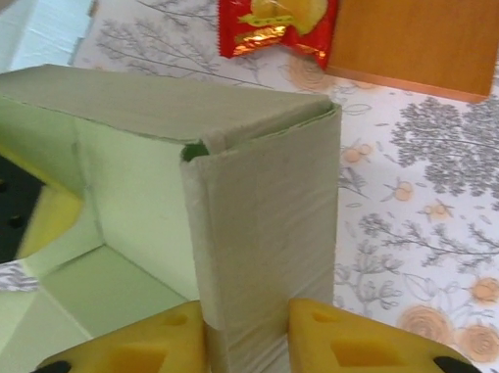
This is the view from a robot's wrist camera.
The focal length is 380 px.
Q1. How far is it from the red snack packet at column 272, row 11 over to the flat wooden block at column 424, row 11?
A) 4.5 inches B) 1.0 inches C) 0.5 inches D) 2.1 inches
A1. A

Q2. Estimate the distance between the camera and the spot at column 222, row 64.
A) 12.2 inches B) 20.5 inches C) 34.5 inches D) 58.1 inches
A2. A

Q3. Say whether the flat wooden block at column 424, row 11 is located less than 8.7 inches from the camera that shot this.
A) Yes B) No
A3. B

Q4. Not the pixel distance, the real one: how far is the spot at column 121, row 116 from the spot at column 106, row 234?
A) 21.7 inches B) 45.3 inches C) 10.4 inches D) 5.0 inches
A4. D

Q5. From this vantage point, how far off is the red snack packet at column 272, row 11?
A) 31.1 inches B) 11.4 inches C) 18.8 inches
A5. B

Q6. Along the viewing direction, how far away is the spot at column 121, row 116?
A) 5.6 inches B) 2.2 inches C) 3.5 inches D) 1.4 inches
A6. C

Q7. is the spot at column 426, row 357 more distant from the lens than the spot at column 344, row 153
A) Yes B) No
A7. B

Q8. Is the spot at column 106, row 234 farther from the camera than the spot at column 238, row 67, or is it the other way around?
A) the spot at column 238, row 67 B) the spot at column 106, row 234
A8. A

